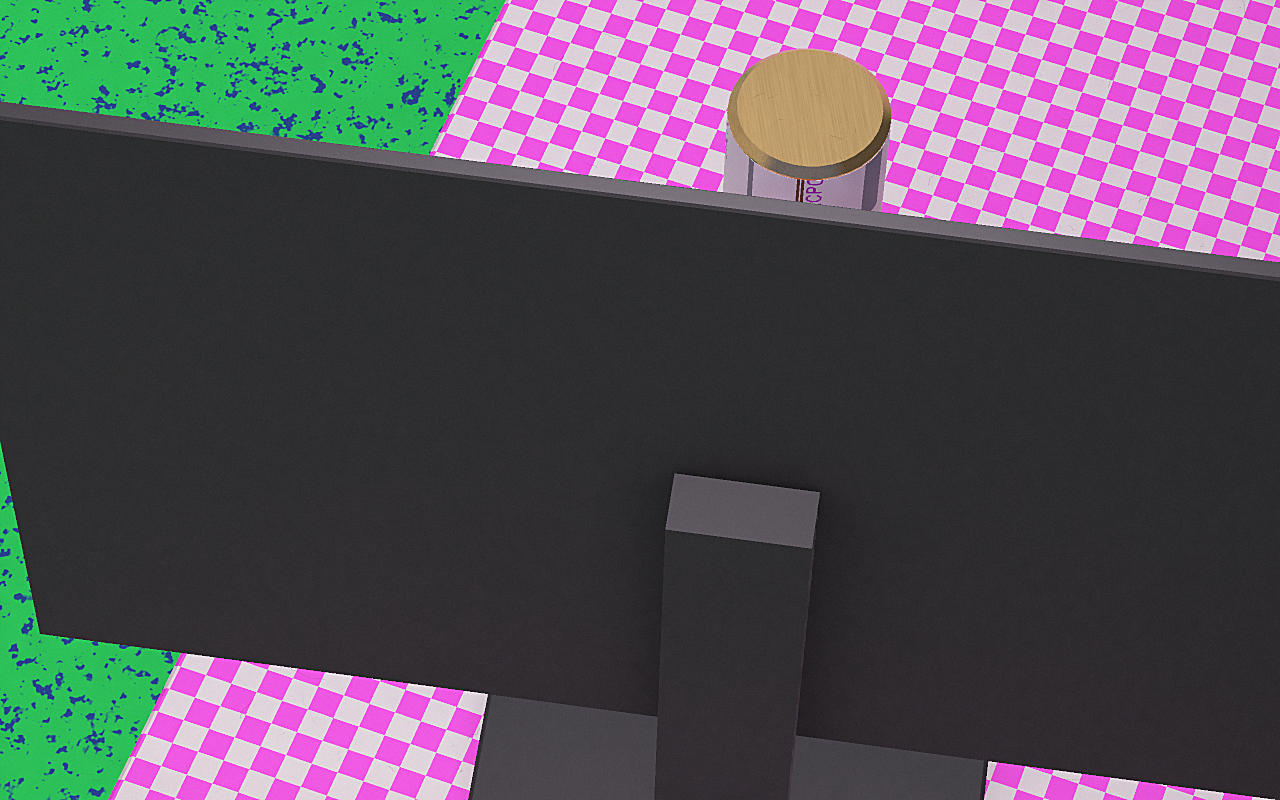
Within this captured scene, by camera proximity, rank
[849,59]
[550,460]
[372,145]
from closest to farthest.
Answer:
[550,460] < [849,59] < [372,145]

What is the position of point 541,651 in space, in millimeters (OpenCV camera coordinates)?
(-40, 102, 1693)

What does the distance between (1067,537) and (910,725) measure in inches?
6.53

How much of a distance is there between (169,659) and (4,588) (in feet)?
0.434

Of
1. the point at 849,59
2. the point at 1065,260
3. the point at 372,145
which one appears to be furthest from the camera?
the point at 372,145

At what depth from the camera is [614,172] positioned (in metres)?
1.988

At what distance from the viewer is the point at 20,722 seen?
9.439 ft

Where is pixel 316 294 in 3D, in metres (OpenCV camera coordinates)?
(-0.117, -0.038, 1.501)

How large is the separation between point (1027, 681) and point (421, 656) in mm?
250

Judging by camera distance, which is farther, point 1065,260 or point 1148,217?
point 1148,217

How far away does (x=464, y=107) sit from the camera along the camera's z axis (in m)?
2.008

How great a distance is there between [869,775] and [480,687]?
0.612ft

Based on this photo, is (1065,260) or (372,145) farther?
(372,145)

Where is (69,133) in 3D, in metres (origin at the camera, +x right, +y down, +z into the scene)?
(-0.197, -0.092, 1.441)

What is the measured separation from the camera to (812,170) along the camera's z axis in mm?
1856

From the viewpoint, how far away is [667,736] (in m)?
1.682

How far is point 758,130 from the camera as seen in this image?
1.866 meters

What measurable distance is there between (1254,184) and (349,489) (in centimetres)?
57.4

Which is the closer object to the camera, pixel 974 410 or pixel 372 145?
pixel 974 410

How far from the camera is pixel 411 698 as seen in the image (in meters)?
1.829

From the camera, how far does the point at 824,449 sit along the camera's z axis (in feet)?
5.046

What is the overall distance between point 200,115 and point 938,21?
1225mm

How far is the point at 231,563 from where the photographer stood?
1.670 metres
